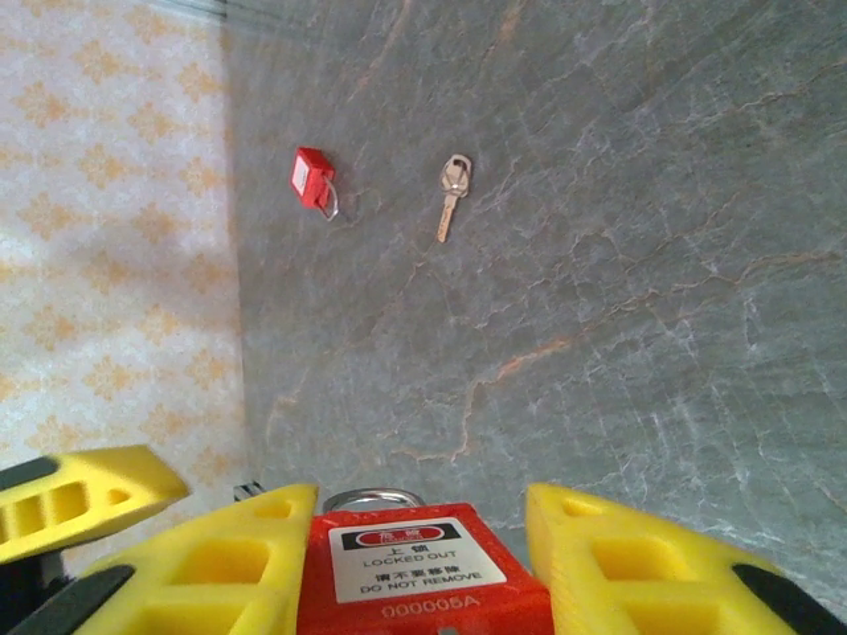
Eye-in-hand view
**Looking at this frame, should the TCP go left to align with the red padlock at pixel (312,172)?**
Yep

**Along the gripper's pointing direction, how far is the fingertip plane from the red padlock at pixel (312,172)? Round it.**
The red padlock at pixel (312,172): 15 inches.

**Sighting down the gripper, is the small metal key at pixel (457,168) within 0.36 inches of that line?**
Nope

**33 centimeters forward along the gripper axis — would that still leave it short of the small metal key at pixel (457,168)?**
Nope

